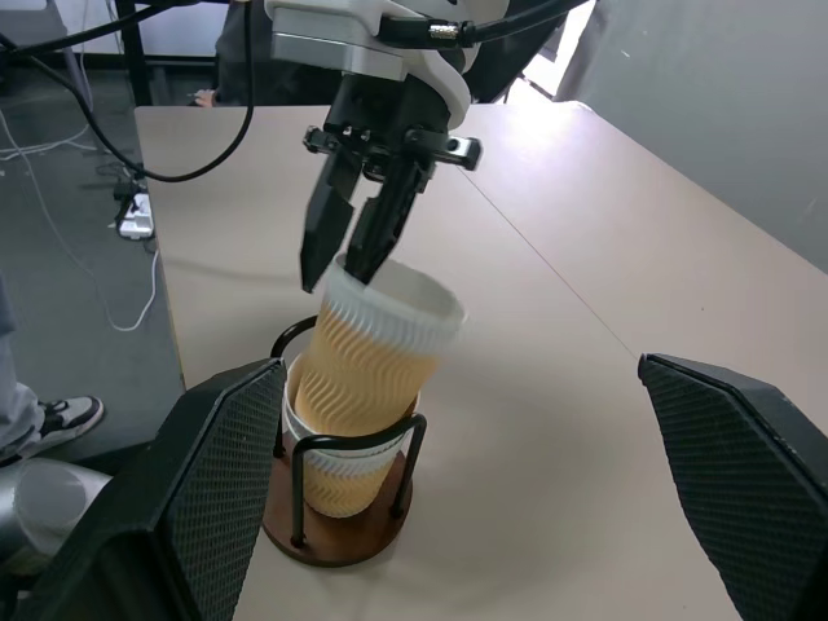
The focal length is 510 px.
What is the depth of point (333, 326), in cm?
23.2
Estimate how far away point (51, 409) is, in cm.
102.9
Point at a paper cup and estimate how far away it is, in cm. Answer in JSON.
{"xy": [383, 333], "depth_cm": 22.0}
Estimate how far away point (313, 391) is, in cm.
25.4
